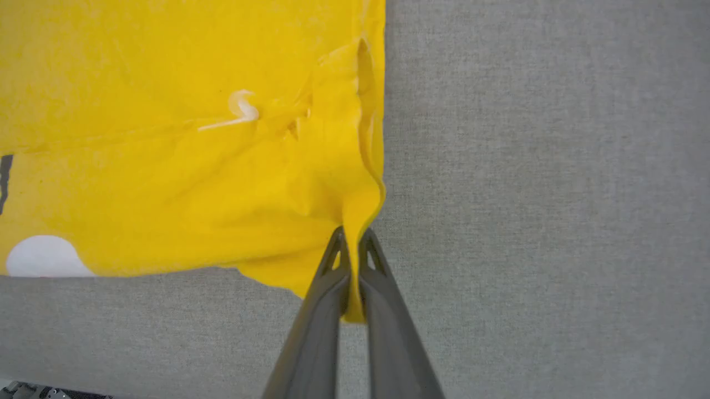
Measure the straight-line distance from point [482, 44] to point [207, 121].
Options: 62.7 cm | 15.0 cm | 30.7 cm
15.0 cm
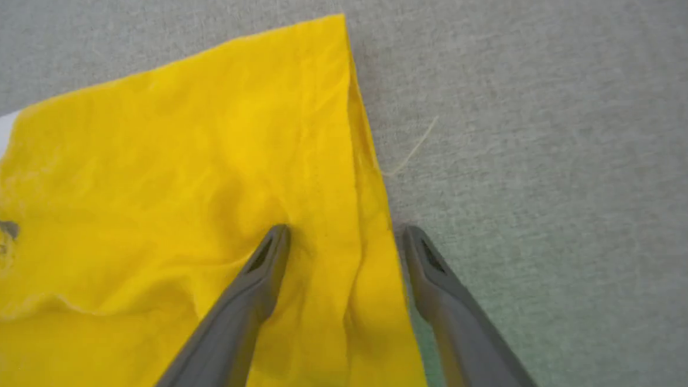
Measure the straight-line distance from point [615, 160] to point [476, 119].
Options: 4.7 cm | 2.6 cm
4.7 cm
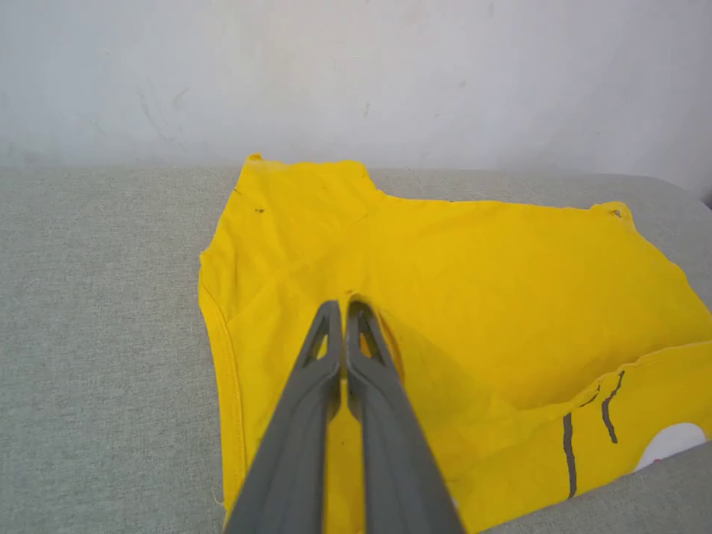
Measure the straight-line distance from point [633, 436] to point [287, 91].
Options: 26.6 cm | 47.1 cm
47.1 cm
